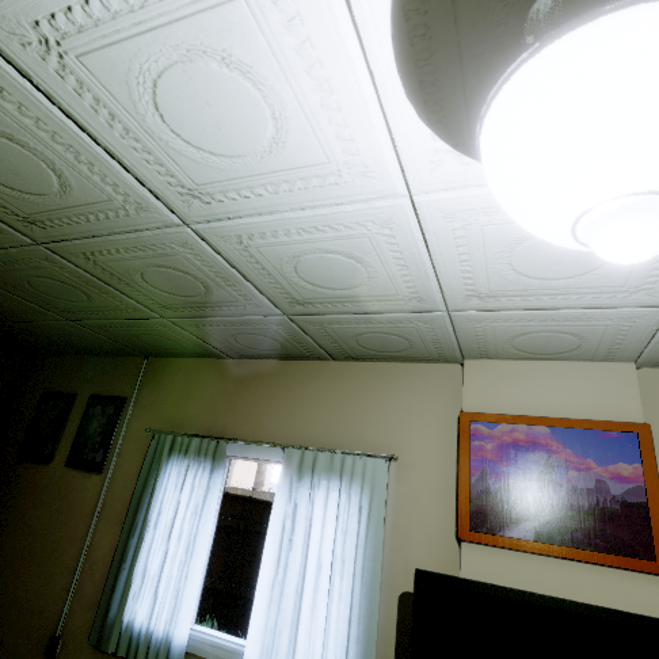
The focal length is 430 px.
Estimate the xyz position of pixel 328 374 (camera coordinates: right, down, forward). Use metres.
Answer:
(-0.01, 0.35, 3.51)

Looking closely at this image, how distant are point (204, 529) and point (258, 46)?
327cm

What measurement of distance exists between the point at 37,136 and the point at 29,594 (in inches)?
156

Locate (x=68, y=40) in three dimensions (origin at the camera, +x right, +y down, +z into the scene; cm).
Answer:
(-70, -78, 111)

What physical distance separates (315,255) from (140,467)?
9.42 ft

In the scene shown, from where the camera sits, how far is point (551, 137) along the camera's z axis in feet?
2.19

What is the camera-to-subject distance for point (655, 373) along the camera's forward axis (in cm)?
271

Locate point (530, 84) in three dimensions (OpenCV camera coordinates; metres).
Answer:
(0.32, -0.40, 0.68)

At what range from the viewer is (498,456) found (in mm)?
2705

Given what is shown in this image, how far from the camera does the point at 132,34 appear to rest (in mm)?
1073

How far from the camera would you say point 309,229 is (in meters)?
1.81

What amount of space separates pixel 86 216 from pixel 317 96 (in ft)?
4.39

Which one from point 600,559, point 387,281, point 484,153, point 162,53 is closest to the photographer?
point 484,153

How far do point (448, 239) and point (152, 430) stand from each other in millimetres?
3185

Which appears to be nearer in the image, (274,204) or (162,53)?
(162,53)

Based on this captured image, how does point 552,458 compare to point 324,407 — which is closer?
point 552,458

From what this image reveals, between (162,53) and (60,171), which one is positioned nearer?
(162,53)

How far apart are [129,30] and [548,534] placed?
2.92 metres

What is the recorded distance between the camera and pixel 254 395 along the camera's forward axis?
3695 millimetres

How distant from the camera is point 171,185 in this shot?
5.40ft

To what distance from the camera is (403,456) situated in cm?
307

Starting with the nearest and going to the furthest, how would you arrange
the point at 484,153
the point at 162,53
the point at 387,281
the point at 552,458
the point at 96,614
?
1. the point at 484,153
2. the point at 162,53
3. the point at 387,281
4. the point at 552,458
5. the point at 96,614

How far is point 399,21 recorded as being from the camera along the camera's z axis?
3.13 feet
